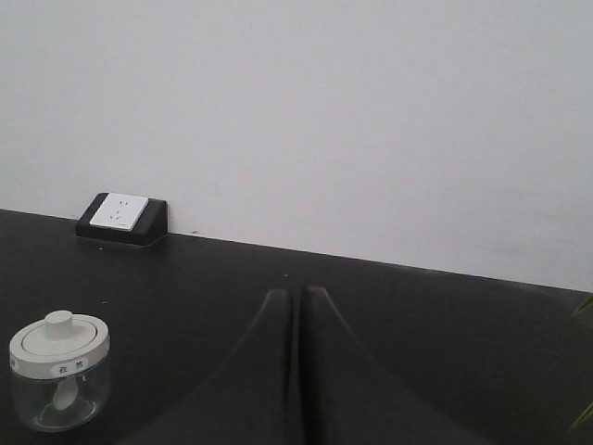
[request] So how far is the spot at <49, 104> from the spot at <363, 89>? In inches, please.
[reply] The distance of the spot at <49, 104> from the spot at <363, 89> is about 24.5 inches.
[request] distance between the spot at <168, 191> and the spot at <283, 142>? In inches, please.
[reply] As the crow flies, the spot at <168, 191> to the spot at <283, 142> is 10.3 inches.
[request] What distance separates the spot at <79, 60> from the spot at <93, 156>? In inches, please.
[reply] The estimated distance from the spot at <93, 156> to the spot at <79, 60> is 7.3 inches.
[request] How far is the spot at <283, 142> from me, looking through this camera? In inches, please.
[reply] In camera coordinates, the spot at <283, 142> has a depth of 33.4 inches.
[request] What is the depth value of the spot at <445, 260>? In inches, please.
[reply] The spot at <445, 260> sits 33.9 inches from the camera.
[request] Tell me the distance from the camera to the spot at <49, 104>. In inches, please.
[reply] From the viewpoint of this photo, the spot at <49, 104> is 35.7 inches away.
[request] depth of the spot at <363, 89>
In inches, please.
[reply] The depth of the spot at <363, 89> is 31.3 inches.
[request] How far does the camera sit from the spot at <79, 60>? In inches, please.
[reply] The spot at <79, 60> appears at a camera distance of 34.3 inches.
